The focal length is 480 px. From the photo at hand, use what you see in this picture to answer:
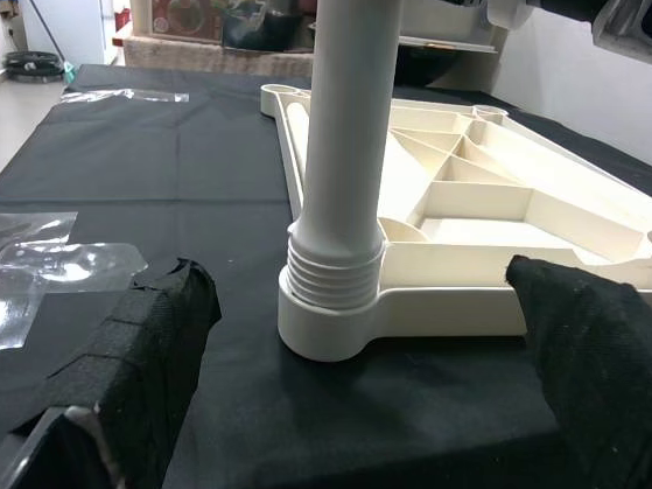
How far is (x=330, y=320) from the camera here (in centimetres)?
25.3

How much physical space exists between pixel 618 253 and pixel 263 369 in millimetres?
326

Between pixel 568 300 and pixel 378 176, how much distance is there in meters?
0.155

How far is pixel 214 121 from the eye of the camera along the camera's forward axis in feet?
2.072

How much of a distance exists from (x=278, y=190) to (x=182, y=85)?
418 millimetres

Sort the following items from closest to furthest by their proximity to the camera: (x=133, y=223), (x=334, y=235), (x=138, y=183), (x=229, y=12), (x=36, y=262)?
(x=334, y=235) → (x=36, y=262) → (x=133, y=223) → (x=138, y=183) → (x=229, y=12)

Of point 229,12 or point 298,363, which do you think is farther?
point 229,12

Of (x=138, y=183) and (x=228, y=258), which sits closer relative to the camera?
(x=228, y=258)

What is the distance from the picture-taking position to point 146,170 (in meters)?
0.471

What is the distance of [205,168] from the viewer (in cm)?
49.6

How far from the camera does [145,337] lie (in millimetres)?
72

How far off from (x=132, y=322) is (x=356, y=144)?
6.27 inches

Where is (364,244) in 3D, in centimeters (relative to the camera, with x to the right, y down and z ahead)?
(2.0, 0.0, 24.1)

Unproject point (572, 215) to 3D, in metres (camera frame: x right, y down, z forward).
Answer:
(0.227, -0.027, 0.430)

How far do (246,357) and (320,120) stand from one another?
5.44 inches

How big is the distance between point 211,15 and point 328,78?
1201mm

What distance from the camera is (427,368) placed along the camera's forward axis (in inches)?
10.83

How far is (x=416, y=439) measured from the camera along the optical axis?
0.233 metres

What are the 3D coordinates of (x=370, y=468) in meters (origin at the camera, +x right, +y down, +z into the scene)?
(0.020, 0.102, 0.219)

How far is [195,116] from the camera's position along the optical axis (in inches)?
25.45

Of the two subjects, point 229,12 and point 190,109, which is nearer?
point 190,109

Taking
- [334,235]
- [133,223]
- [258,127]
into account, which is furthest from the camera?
[258,127]

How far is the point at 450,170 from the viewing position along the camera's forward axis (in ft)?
1.689
